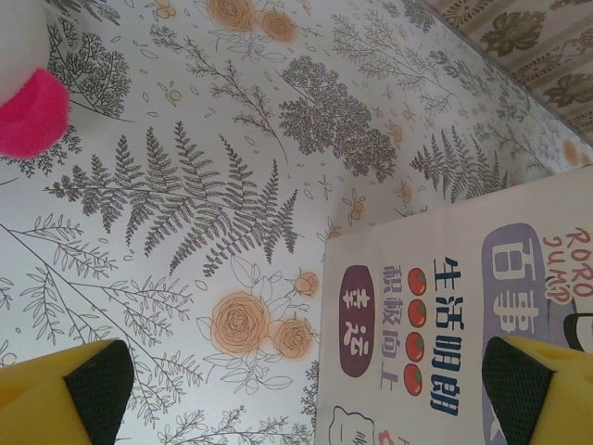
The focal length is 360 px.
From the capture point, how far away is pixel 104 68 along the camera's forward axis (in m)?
0.23

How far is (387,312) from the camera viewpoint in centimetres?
21.2

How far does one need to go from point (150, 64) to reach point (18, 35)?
0.10m

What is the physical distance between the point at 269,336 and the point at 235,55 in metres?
0.21

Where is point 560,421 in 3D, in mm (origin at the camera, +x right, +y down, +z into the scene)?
(49, 38, 68)

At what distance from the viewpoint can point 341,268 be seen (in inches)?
10.21

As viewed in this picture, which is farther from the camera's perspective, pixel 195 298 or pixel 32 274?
pixel 195 298

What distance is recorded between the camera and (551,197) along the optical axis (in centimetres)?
14.0

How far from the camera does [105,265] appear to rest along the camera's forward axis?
0.21 metres

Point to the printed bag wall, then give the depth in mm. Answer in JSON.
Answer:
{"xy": [463, 324], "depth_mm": 166}

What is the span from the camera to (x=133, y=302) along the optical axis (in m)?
0.21

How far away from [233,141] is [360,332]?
0.520 ft

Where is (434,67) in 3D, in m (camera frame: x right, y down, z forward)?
(0.148, -0.171, 0.394)

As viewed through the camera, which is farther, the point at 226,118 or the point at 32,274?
the point at 226,118

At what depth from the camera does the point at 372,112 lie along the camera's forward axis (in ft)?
1.10

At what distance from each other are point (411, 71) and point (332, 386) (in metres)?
0.31

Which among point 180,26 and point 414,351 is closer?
point 414,351

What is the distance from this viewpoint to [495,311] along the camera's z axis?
0.15m
